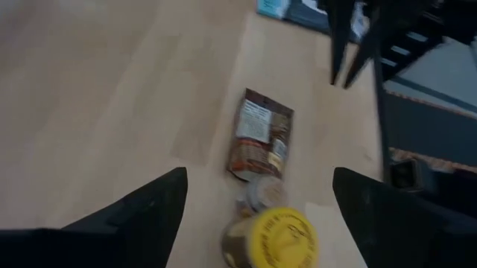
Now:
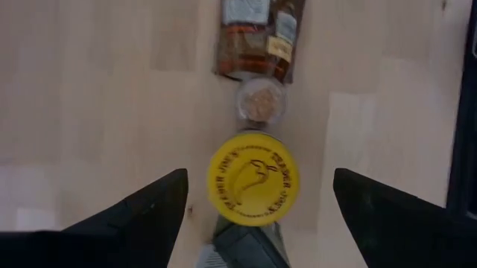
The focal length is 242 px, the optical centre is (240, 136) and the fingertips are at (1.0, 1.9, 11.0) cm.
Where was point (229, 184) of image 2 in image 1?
[272, 242]
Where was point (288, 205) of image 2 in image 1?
[311, 266]
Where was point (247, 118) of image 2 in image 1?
[256, 205]
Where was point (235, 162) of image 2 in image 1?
[277, 225]
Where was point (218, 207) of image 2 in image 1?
[259, 262]
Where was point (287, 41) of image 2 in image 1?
[280, 158]
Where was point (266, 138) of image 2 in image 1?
[295, 211]
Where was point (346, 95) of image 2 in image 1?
[317, 206]
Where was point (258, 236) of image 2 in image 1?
out of view
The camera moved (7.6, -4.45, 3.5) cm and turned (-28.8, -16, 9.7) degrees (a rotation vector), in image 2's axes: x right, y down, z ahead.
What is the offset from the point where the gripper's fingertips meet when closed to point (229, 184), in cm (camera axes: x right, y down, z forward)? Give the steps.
Match in image 1: (272, 242)
Lens distortion: small
Corrected for the turn = (272, 242) rotated by (28.8, 16, -9.7) degrees = (348, 104)
Shift in x = 348 - 229 = 119 px
Pixels from centre = 348 - 240 = 108 px
Depth = (focal length × move right - pixels from centre × move ahead) / shift = (242 × 7.6 - 108 × 3.5) / 119 = (1839.2 - 378) / 119 = 1461.2 / 119 = 12.3 cm
Right of the camera = (x - centre x) × depth / focal length = (229 - 240) × 12.3 / 242 = -0.6 cm
Down from the camera = (y - centre y) × depth / focal length = (184 - 136) × 12.3 / 242 = 2.4 cm
From the fingertips = (right, down, depth) - fingertips = (-0.6, 2.4, 12.3) - (1.0, 1.9, 11.0) = (-1.6, 0.5, 1.3) cm
Between the fingers? maybe
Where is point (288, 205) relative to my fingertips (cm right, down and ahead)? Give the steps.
Match in image 1: (311, 266)
Lens distortion: small
Corrected for the turn = (311, 266) rotated by (28.8, 16, -9.7) degrees = (392, 122)
Shift in x = 392 - 288 = 104 px
Pixels from centre = 392 - 240 = 152 px
Depth = (focal length × move right - pixels from centre × move ahead) / shift = (242 × 7.6 - 152 × 3.5) / 104 = (1839.2 - 532) / 104 = 1307.2 / 104 = 12.6 cm
Right of the camera = (x - centre x) × depth / focal length = (288 - 240) × 12.6 / 242 = 2.5 cm
Down from the camera = (y - centre y) × depth / focal length = (205 - 136) × 12.6 / 242 = 3.6 cm
From the fingertips = (right, down, depth) - fingertips = (2.5, 3.6, 12.6) - (1.0, 1.9, 11.0) = (1.5, 1.7, 1.6) cm
Between the fingers? no
